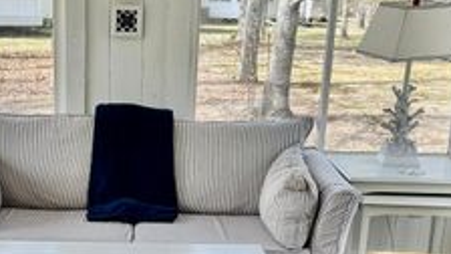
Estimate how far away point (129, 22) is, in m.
3.796
